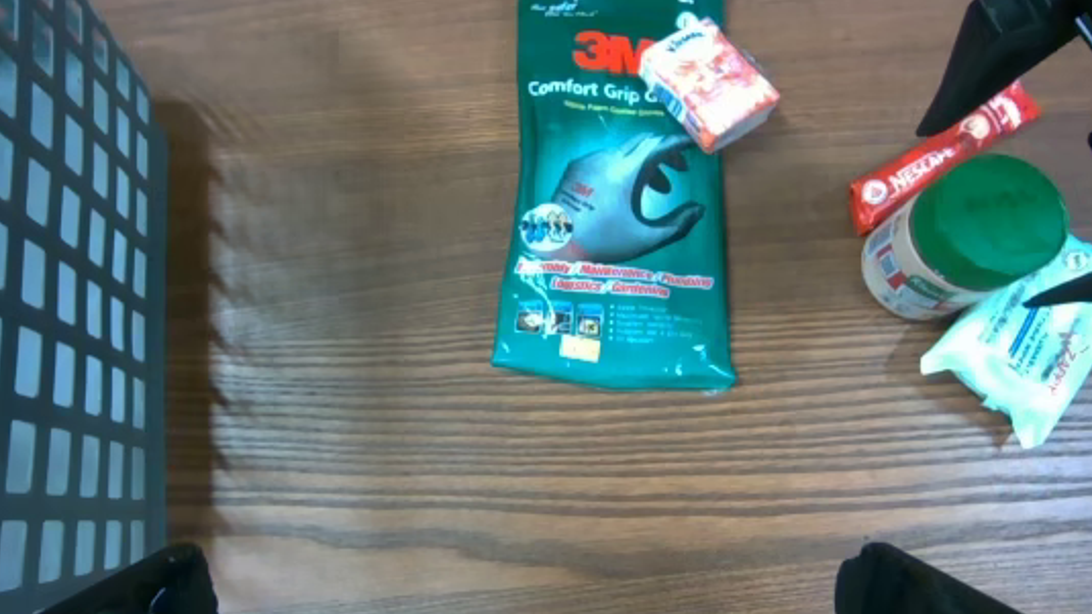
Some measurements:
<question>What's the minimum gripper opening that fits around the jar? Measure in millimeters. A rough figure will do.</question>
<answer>61 millimeters.</answer>
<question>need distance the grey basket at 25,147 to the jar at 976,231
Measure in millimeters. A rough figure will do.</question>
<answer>425 millimeters.</answer>
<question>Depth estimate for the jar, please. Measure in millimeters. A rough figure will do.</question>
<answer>320 millimeters.</answer>
